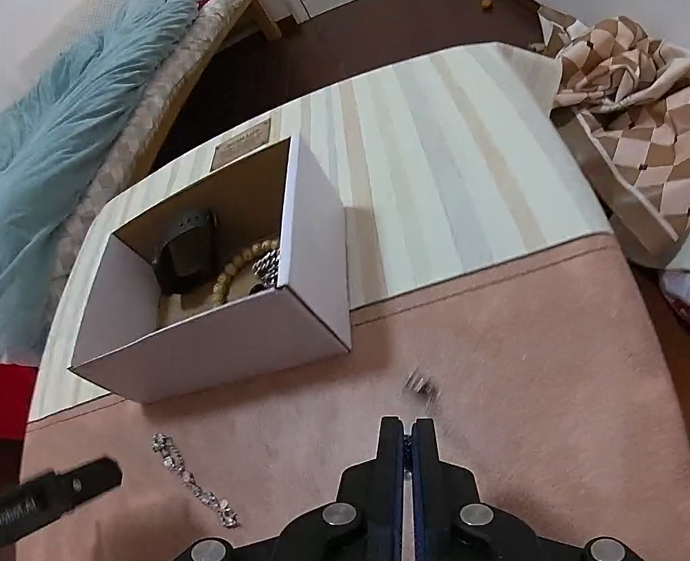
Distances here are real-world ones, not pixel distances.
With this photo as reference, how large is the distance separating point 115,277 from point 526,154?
0.312m

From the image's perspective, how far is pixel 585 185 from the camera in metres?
0.231

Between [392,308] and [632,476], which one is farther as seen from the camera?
[392,308]

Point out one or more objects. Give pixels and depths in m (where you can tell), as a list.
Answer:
- thin chain necklace (422,388)
- checkered cloth (642,97): 0.511 m

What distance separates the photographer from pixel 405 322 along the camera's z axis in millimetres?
228

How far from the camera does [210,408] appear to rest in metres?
0.255

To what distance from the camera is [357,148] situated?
13.28 inches

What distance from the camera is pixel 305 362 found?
23.7cm

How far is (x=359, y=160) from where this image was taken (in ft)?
1.072

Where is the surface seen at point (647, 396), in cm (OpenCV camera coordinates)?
(13.5, 5.0, 15.0)

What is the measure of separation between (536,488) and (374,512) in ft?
0.373

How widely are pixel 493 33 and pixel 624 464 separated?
1514 millimetres

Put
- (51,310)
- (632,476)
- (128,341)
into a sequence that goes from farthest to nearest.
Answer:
(51,310), (128,341), (632,476)

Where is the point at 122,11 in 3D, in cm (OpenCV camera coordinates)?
(-102.3, -119.3, 139.1)

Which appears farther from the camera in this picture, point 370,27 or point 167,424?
point 370,27

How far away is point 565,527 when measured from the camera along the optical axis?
0.449 feet

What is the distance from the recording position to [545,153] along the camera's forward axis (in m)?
0.254

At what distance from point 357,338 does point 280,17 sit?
241.7 cm
